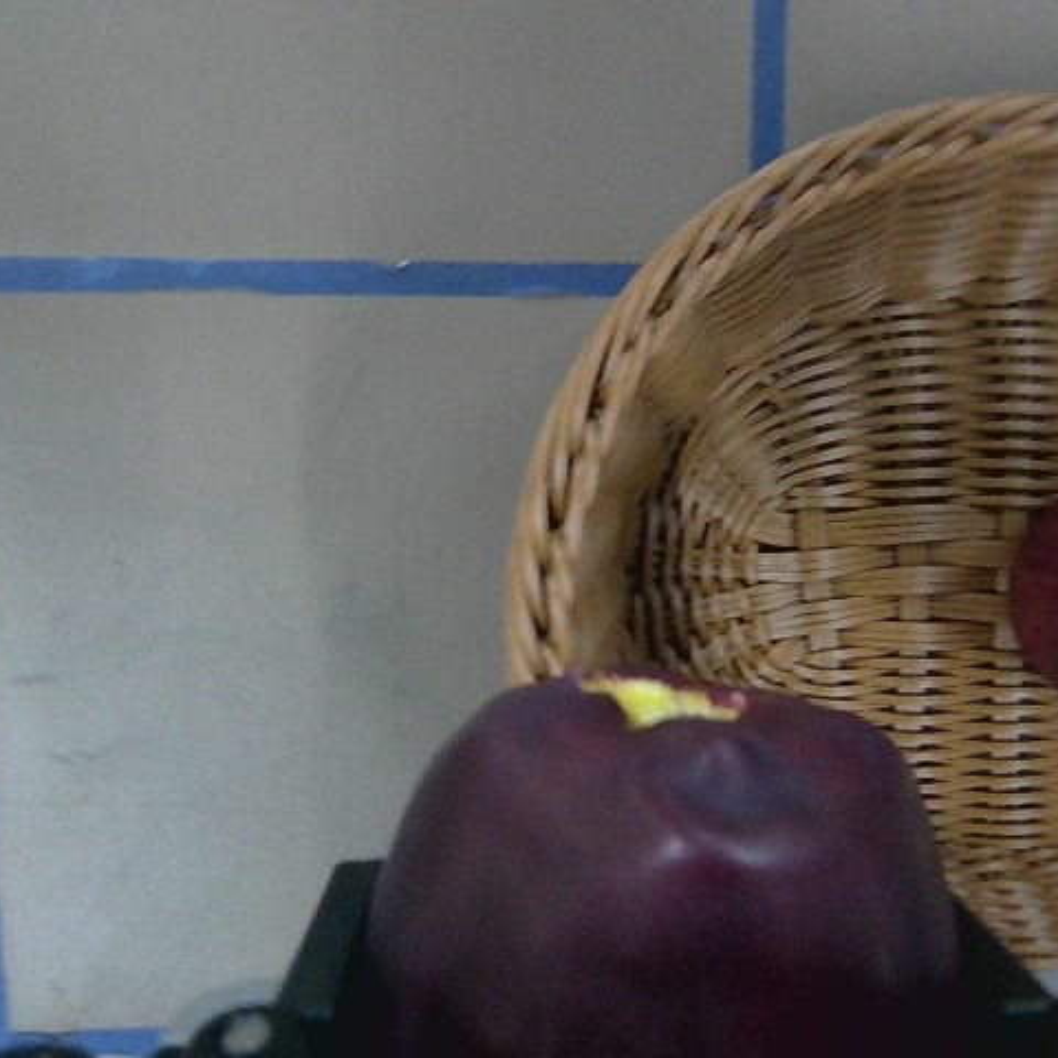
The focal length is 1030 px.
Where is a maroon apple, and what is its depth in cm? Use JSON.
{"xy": [646, 865], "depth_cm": 12.9}
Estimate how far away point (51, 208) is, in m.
0.287
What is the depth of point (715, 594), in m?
0.302
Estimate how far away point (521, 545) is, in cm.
24.0
